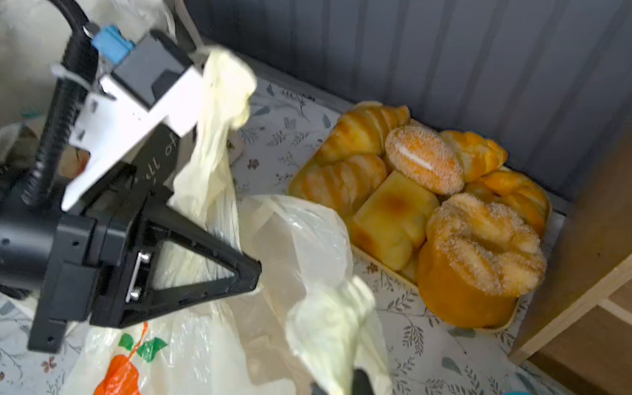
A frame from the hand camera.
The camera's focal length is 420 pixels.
Q1. distance from camera to the point at (281,69)? Measure in mm. Leave out the unit.
A1. 717

Q2. distance camera the point at (116,72)
Measure in mm. Leave out the unit.
A2. 208

Q3. closer one? the point at (356,6) / the point at (505,358)
A3. point at (505,358)

Q4. What's the depth of the point at (387,7) in this frame? Measure in mm. Leave out the unit.
A4. 523

Q5. How much distance separates the camera from the point at (318,167)? Measure in mm. Leave out the unit.
A5. 569

Q6. How far is the point at (419,337) from me, looking through this camera? Measure in mm. Leave out the unit.
A6. 463

